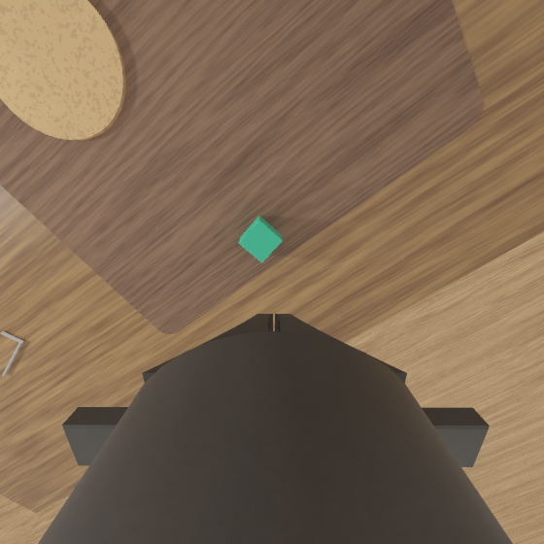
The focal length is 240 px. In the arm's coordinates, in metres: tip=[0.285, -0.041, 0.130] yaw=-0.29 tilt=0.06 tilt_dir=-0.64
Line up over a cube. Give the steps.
Cube: pixel (260, 239)
Spot straight below the gripper: (266, 251)
Offset right in the picture ~ -0.005 m
Offset up in the picture ~ 0.018 m
Picture right, in the arm's axes = (cos(yaw), sin(yaw)) = (cos(-0.29), sin(-0.29)) = (0.958, -0.286)
Picture up, in the arm's axes = (-sin(yaw), cos(yaw)) = (0.286, 0.958)
Move = offset right * picture right + offset up * picture up = -0.005 * (0.958, -0.286) + 0.018 * (0.286, 0.958) = (0.000, 0.019) m
Goal = tip + move = (0.285, -0.041) + (0.000, 0.019) = (0.285, -0.022) m
Length of the move = sqrt(0.000**2 + 0.019**2) = 0.019 m
Already lined up (within 0.02 m)? 0.019 < 0.02, so yes
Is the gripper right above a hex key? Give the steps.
Hex key: pixel (16, 351)
Spot straight below the gripper: (266, 251)
Offset right in the picture ~ -0.275 m
Offset up in the picture ~ -0.107 m
Picture right, in the arm's axes = (cos(yaw), sin(yaw)) = (cos(-0.29), sin(-0.29)) = (0.958, -0.286)
Picture up, in the arm's axes = (-sin(yaw), cos(yaw)) = (0.286, 0.958)
Move = offset right * picture right + offset up * picture up = -0.275 * (0.958, -0.286) + (-0.107) * (0.286, 0.958) = (-0.294, -0.024) m
Goal = tip + move = (0.285, -0.041) + (-0.294, -0.024) = (-0.009, -0.065) m
Length of the move = sqrt((-0.294)**2 + (-0.024)**2) = 0.295 m
Lined up (within 0.02 m)? 0.295 >= 0.02, so no
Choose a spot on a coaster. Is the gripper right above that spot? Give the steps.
Coaster: pixel (60, 67)
Spot straight below the gripper: (266, 251)
Offset right in the picture ~ -0.149 m
Offset up in the picture ~ 0.144 m
Picture right, in the arm's axes = (cos(yaw), sin(yaw)) = (cos(-0.29), sin(-0.29)) = (0.958, -0.286)
Picture up, in the arm's axes = (-sin(yaw), cos(yaw)) = (0.286, 0.958)
Move = offset right * picture right + offset up * picture up = -0.149 * (0.958, -0.286) + 0.144 * (0.286, 0.958) = (-0.102, 0.181) m
Goal = tip + move = (0.285, -0.041) + (-0.102, 0.181) = (0.183, 0.140) m
Length of the move = sqrt((-0.102)**2 + 0.181**2) = 0.208 m
Lined up (within 0.02 m)? 0.208 >= 0.02, so no
